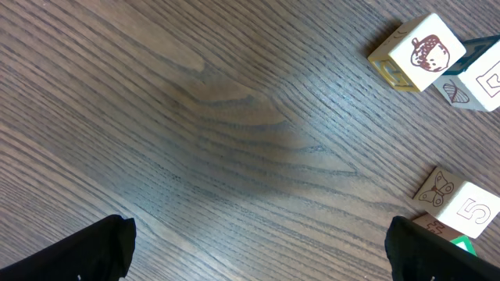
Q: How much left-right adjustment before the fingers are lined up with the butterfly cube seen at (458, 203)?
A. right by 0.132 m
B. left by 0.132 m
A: A. right by 0.132 m
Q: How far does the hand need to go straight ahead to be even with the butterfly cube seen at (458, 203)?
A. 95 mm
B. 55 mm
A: B. 55 mm
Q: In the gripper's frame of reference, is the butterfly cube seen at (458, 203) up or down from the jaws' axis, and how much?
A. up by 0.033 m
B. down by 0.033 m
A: B. down by 0.033 m
